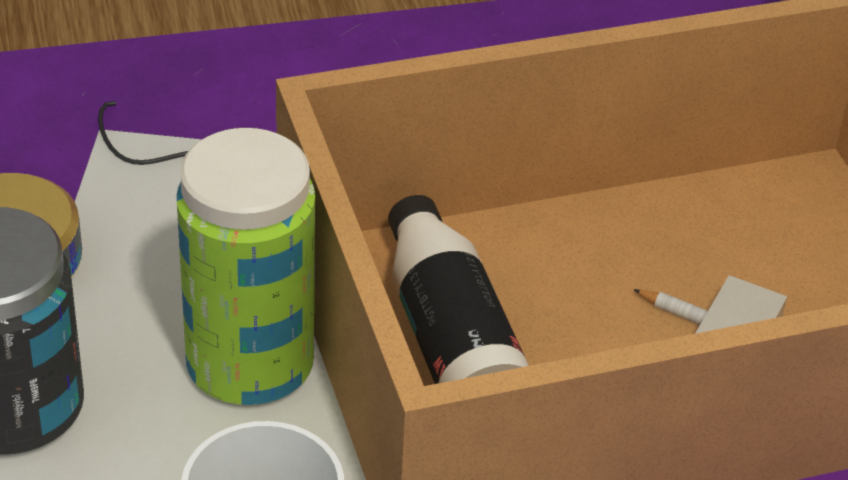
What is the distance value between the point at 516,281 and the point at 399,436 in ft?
0.771

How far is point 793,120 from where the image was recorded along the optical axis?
4.158 feet

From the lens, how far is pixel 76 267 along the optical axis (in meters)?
1.184

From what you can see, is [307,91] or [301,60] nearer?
[307,91]

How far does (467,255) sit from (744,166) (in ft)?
0.768

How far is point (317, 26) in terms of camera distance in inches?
54.05

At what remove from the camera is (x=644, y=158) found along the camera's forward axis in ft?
4.104

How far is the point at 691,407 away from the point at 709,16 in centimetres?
28.2

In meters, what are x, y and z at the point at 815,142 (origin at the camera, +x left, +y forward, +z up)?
(-0.251, 1.287, 0.062)

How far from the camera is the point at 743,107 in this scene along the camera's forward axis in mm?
1246

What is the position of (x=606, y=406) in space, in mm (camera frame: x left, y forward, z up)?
(-91, 1003, -83)

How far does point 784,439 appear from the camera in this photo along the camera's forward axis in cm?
106.7

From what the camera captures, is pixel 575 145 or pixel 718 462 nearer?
pixel 718 462

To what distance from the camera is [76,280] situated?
3.887ft

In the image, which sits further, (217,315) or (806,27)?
(806,27)

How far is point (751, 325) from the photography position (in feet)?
3.320

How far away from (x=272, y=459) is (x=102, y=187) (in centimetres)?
30.9
